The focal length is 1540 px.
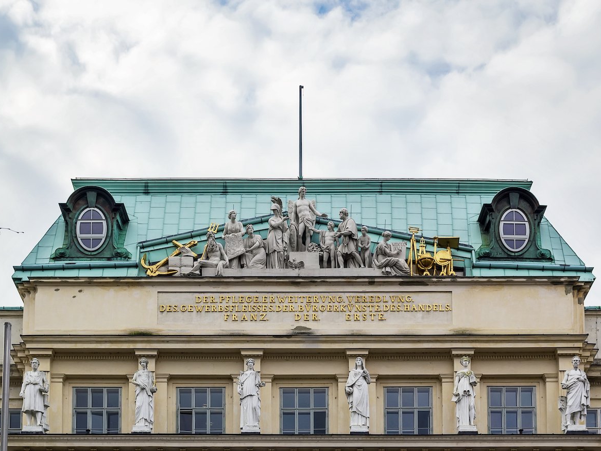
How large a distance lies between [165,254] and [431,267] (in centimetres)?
814

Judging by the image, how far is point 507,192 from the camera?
48.0 m

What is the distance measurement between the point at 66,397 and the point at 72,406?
0.35m

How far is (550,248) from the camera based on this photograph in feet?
159

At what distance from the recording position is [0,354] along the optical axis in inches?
1886

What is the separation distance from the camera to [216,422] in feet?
149

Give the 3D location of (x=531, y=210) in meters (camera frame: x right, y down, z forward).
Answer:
(7.20, -0.47, 47.97)

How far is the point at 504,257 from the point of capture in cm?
4747

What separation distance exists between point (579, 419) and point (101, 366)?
1409cm

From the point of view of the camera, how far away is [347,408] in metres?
45.2

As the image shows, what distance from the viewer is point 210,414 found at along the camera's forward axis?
1795 inches

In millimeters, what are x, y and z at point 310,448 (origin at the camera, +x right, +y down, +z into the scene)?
(278, 6340, 43719)

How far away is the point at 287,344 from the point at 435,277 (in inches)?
191

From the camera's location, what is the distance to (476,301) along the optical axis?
45.9 meters

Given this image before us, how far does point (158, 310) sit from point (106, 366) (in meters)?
2.27

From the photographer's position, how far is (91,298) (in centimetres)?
4600

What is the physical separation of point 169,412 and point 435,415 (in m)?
7.86

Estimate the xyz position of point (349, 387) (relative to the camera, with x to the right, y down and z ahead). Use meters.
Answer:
(1.44, 4.70, 44.72)
